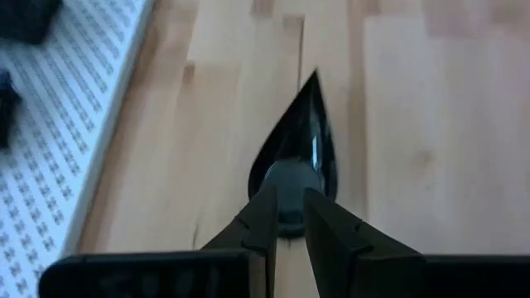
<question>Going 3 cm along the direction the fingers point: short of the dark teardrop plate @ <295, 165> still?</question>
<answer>Yes</answer>
